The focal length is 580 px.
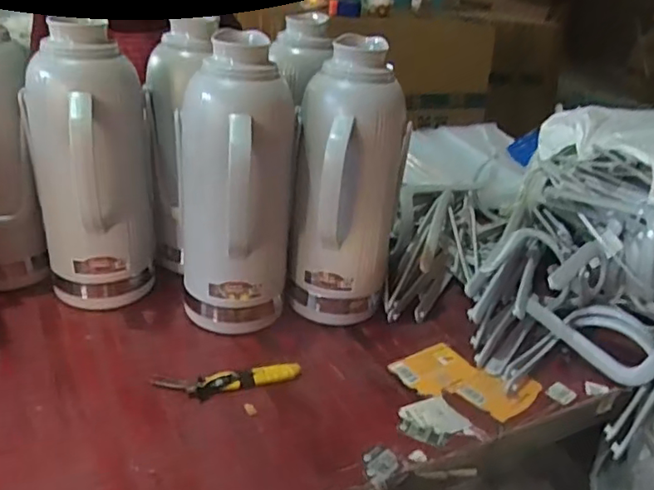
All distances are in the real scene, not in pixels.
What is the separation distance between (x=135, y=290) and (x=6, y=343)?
16.7cm

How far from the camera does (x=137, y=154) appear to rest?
2.430 ft

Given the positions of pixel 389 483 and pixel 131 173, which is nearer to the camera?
pixel 389 483

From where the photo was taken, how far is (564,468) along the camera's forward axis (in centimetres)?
101.6

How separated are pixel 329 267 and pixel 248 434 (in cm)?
23.8

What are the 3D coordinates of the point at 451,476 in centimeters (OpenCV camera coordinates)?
(13.1, 24.4, 61.6)

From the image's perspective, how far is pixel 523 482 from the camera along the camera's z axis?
1035 millimetres

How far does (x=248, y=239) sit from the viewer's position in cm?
67.1

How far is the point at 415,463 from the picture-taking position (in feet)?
1.973

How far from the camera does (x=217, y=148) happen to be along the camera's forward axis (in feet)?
2.073

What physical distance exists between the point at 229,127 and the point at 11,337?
375 millimetres

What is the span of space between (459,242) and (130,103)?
517 millimetres

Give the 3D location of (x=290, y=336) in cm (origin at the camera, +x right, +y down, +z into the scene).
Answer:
(-4.8, 12.0, 76.2)

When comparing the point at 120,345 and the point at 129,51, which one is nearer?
the point at 120,345

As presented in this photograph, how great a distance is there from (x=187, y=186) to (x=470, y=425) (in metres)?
0.428

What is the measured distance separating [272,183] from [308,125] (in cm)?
8.1

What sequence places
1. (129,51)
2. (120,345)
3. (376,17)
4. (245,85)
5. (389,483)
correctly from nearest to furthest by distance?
(389,483) → (245,85) → (120,345) → (129,51) → (376,17)

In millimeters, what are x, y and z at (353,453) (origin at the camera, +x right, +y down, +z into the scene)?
(27, 215, 603)

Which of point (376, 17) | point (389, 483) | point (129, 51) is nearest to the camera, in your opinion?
point (389, 483)

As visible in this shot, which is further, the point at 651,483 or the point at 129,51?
the point at 129,51

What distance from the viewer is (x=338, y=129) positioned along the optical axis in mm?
659

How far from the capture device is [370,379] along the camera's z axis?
0.714m

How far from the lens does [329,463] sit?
23.12 inches
